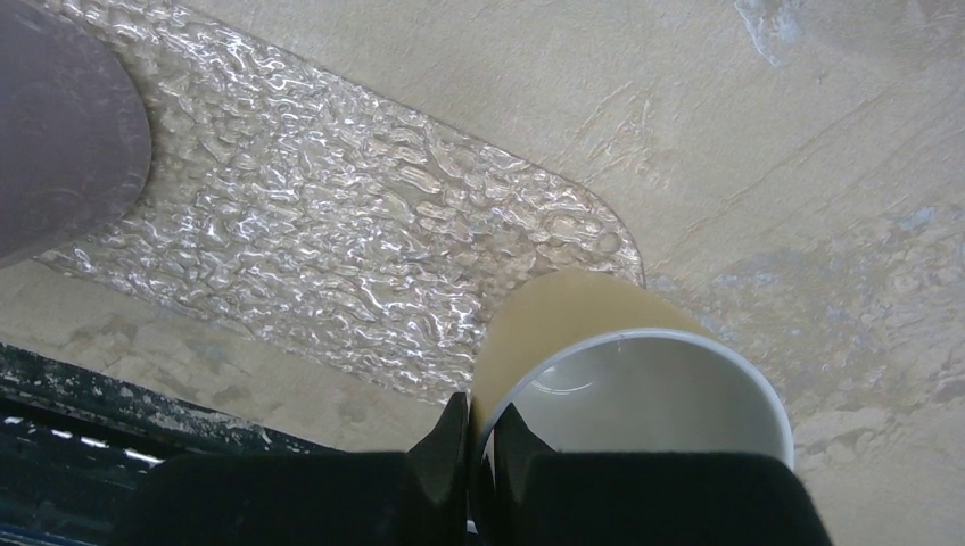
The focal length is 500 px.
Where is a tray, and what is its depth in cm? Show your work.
Position in the image: (341, 226)
Endpoints: (271, 342), (362, 88)
Size in the image = sqrt((362 - 271)^2 + (342 - 88)^2) = 270 px
Physical size: about 11.5 cm
Depth = focal length * physical size / size in the image = 500 * 11.5 / 270 = 21.3 cm
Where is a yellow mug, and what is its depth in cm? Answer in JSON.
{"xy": [592, 329], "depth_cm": 11.2}
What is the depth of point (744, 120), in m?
0.200
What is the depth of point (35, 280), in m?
0.205
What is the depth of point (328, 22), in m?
0.181
